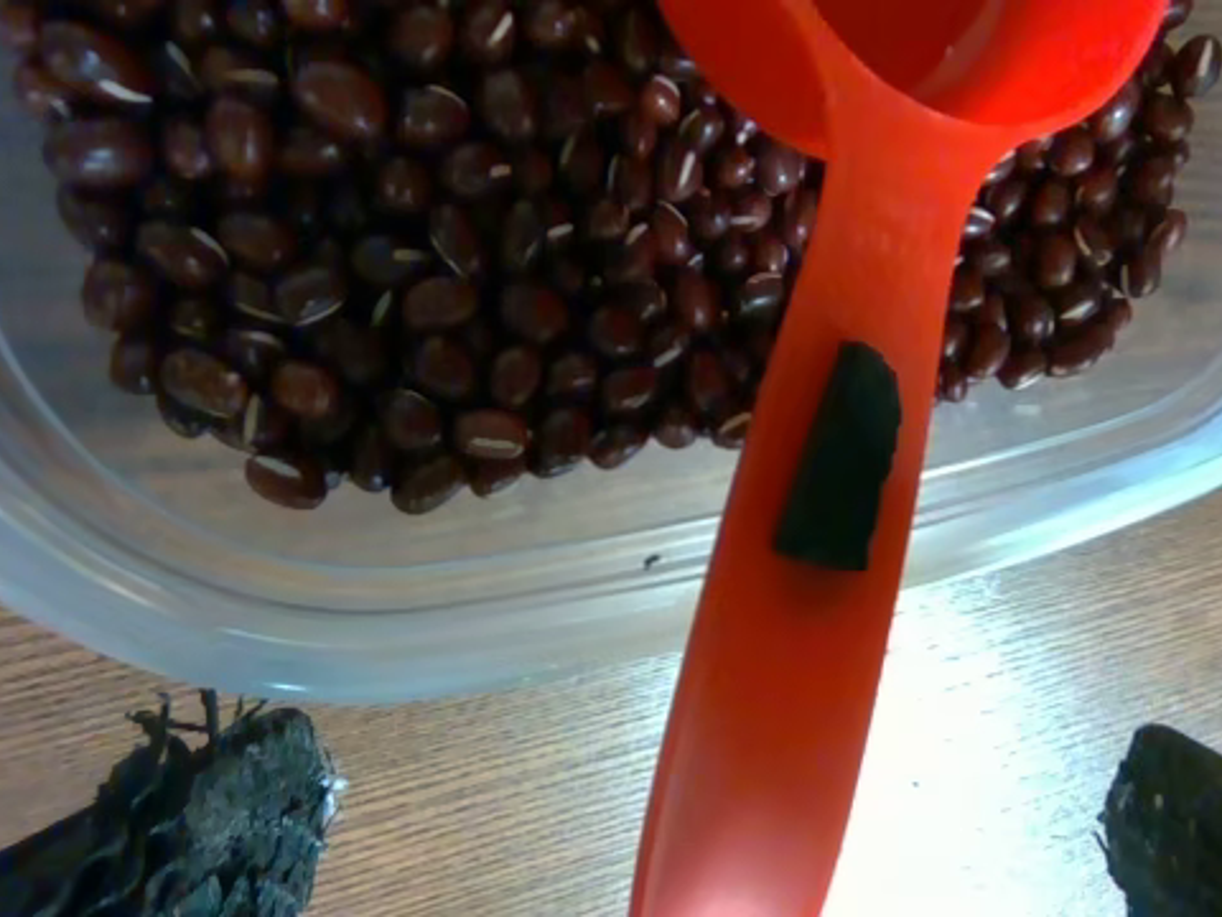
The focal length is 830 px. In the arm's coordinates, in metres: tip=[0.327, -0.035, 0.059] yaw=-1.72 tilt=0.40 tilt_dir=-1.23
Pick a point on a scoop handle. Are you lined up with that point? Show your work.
Scoop handle: pixel (762, 714)
Spot straight below the gripper: (727, 760)
Offset right in the image ≈ -0.005 m (measured parallel to the ground, though from here the point appears right of the landing spot)
Offset up in the image ≈ 0.018 m
Image right, in the arm's axes = (cos(yaw), sin(yaw)) = (cos(-1.72), sin(-1.72)) = (-0.149, -0.989)
Image up, in the arm's axes = (-sin(yaw), cos(yaw)) = (0.989, -0.149)
Move = offset right * image right + offset up * image up = -0.005 * (-0.149, -0.989) + 0.018 * (0.989, -0.149) = (0.019, 0.002) m
Goal = tip + move = (0.327, -0.035) + (0.019, 0.002) = (0.346, -0.033) m
Distance to move = sqrt(0.019^2 + 0.002^2) = 0.019 m
Lined up (within 0.02 m)? 0.019 < 0.02, so yes
